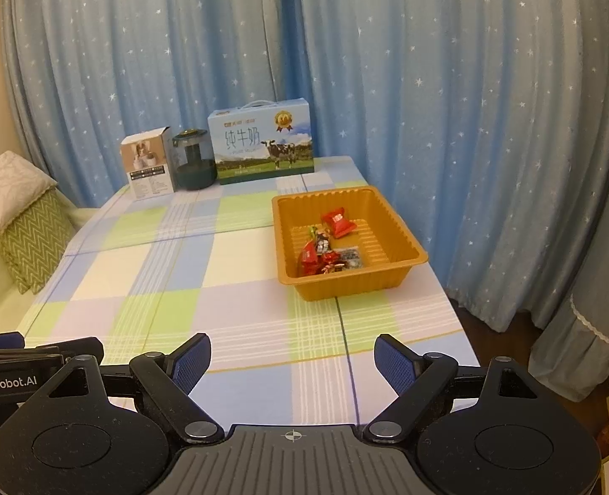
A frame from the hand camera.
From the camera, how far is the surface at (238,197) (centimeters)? ~79.7cm
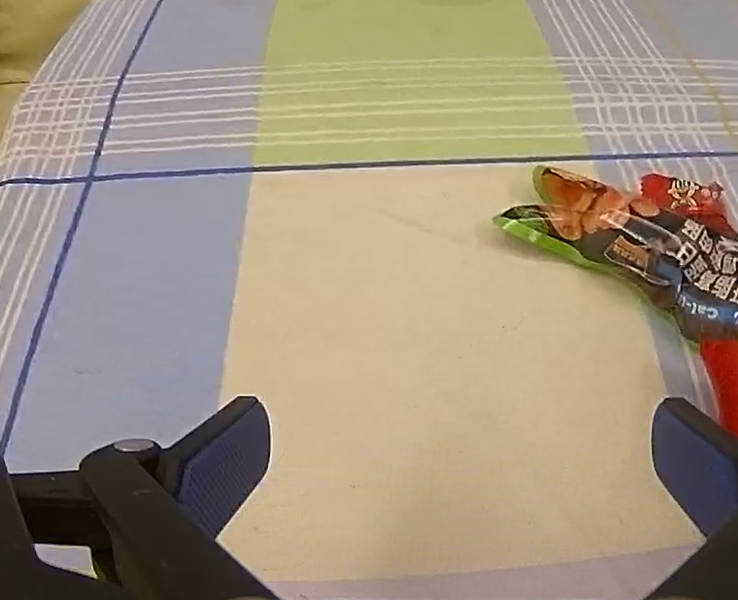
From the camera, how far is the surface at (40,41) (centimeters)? ~94.2cm
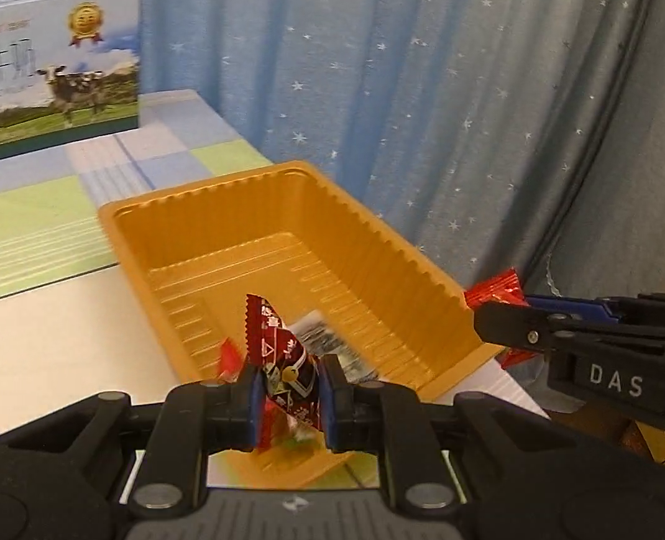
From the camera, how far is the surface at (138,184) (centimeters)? ~48.7cm
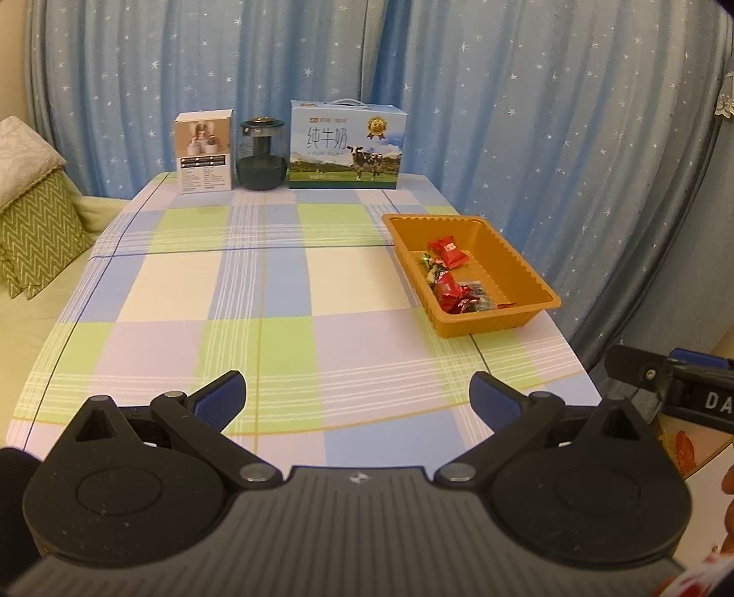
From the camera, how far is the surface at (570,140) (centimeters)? ~90.6cm
